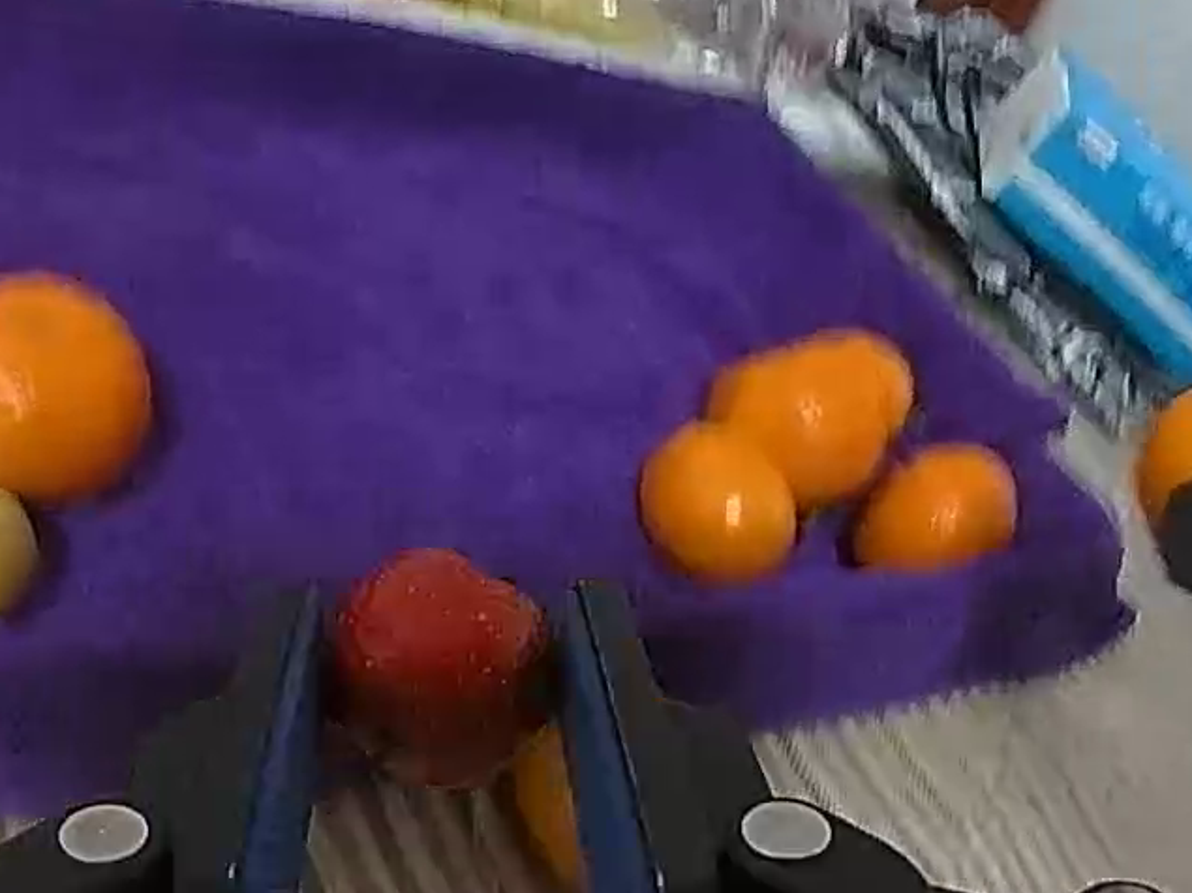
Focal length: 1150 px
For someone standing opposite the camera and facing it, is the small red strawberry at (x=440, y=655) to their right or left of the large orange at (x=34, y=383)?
Left

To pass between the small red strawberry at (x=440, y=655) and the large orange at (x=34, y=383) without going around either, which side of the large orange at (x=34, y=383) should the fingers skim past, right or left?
Right

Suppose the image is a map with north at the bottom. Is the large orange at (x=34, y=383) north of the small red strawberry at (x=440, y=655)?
No

